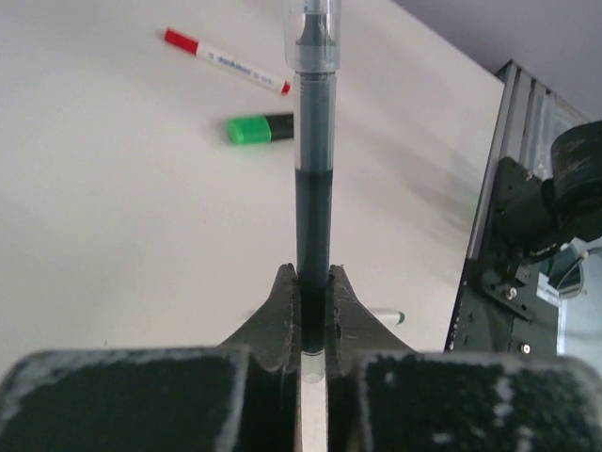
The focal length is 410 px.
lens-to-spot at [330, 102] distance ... 9.2 centimetres
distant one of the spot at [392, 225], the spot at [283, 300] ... The spot at [392, 225]
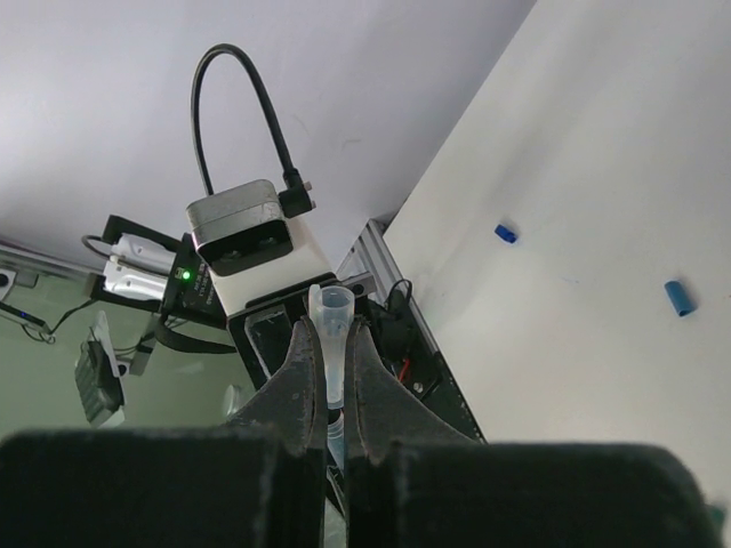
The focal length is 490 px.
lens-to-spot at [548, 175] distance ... 61.4 centimetres
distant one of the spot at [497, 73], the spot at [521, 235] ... The spot at [497, 73]
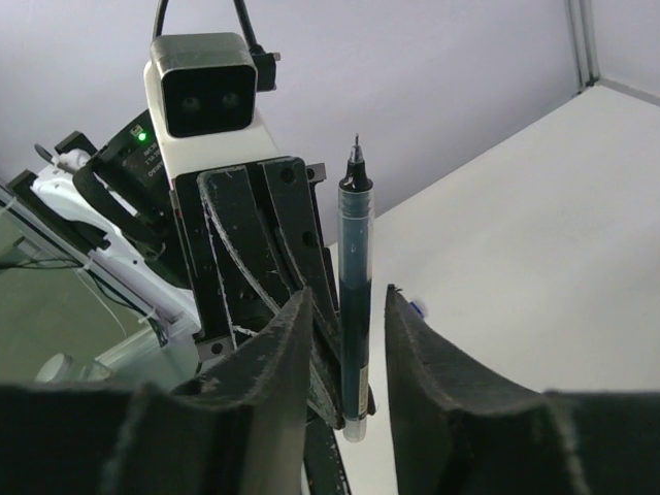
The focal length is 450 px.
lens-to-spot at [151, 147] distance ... 26.8 centimetres
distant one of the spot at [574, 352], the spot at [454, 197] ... The spot at [454, 197]
